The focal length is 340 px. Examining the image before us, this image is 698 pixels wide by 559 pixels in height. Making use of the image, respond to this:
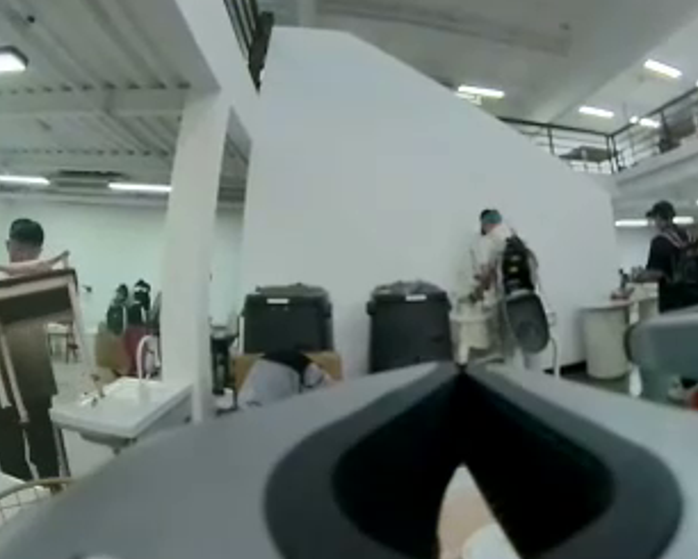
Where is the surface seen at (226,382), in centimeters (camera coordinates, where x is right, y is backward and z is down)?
(-119.6, -348.9, 100.9)

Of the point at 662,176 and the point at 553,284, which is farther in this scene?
the point at 662,176

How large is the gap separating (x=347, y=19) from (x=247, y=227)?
5.098 metres

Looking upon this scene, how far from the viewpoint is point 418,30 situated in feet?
18.098

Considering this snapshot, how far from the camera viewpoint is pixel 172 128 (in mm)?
3326

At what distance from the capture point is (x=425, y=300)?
2.300 m

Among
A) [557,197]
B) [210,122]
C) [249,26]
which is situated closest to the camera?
[210,122]

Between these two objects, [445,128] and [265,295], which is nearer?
[265,295]

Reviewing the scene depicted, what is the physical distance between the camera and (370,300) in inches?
97.58

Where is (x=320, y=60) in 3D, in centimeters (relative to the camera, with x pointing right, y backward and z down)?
(-39.0, -302.3, -212.5)

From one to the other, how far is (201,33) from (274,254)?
1.785m

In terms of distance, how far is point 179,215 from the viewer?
2.115 m

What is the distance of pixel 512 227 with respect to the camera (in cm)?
290.8

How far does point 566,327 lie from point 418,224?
191.8 centimetres

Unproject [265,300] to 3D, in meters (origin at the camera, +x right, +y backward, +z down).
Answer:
(-0.528, -2.284, 0.136)

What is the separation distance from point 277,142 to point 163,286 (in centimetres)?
161.8

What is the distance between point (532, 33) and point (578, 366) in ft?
20.452

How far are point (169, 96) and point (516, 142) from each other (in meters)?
3.341

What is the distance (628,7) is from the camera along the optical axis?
3.471 m

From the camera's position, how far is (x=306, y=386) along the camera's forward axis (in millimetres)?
1740

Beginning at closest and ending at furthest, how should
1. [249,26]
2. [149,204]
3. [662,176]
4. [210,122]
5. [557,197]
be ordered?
[210,122] < [249,26] < [557,197] < [662,176] < [149,204]

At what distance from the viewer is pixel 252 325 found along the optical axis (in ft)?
7.560
